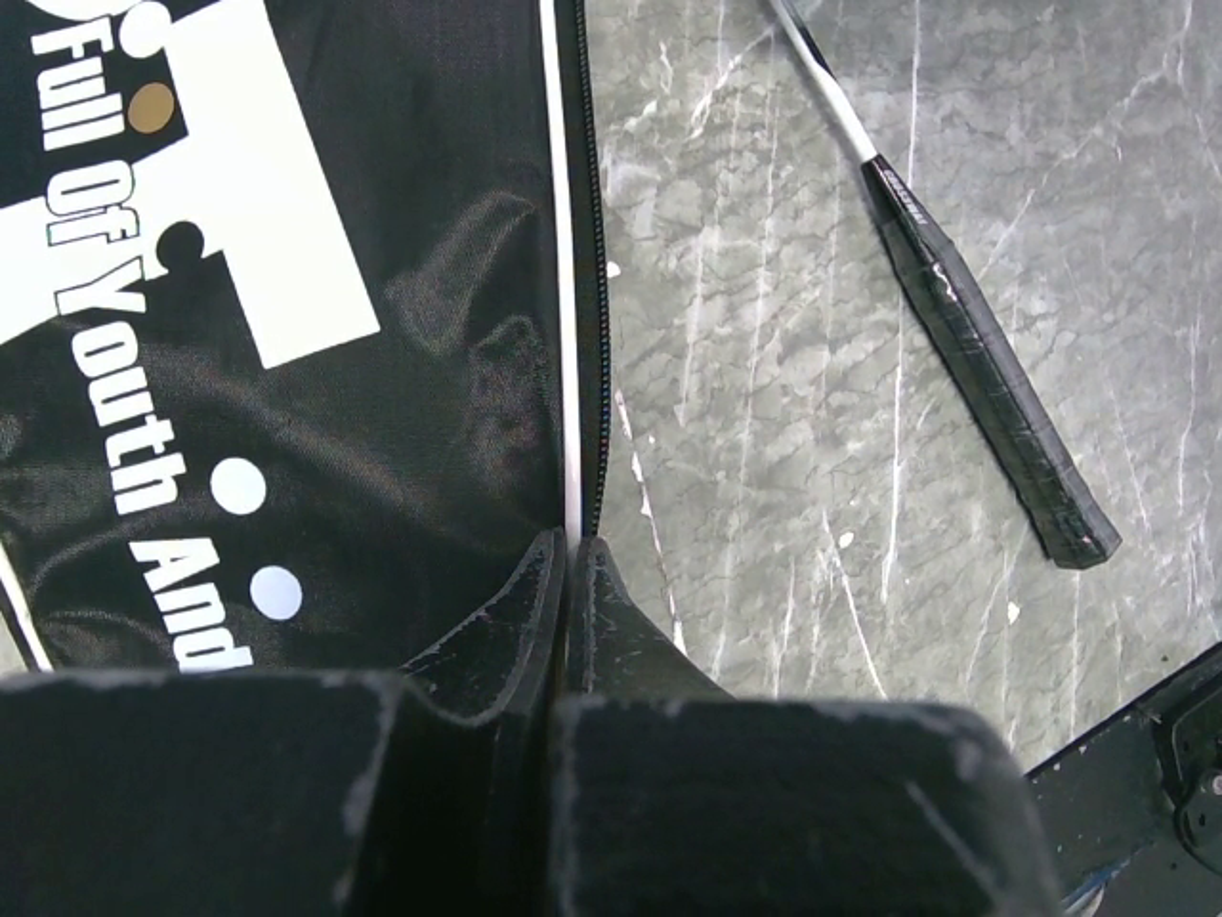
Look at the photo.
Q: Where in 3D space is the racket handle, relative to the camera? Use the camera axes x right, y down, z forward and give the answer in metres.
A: [0.213, 0.033, 0.334]
